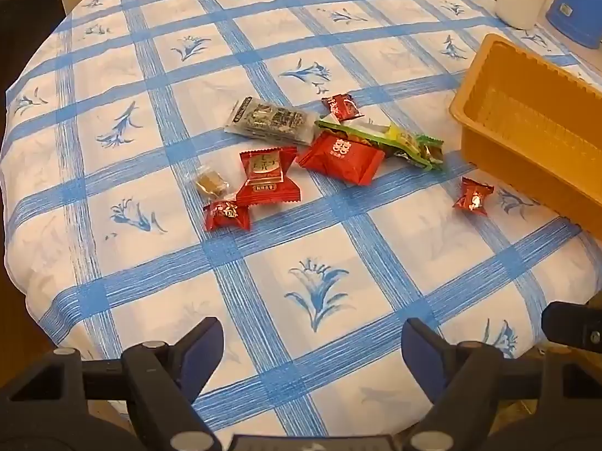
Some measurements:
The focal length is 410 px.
<question>Find the real distance, not the image one, between the red snack located at (343, 159) and the orange tray located at (544, 131). I need it in inches.</question>
<answer>around 11.3 inches</answer>
<question>Okay, and how long is the red snack located at (343, 159), in inches?</question>
<answer>around 2.5 inches</answer>
<question>Can you tell whether the red snack located at (343, 159) is broader than 0.9 inches? Yes or no?</question>
<answer>yes</answer>
<question>Tell me: the orange tray or the small red candy located at (220, 213), which is nearer the camera?</question>
<answer>the small red candy</answer>
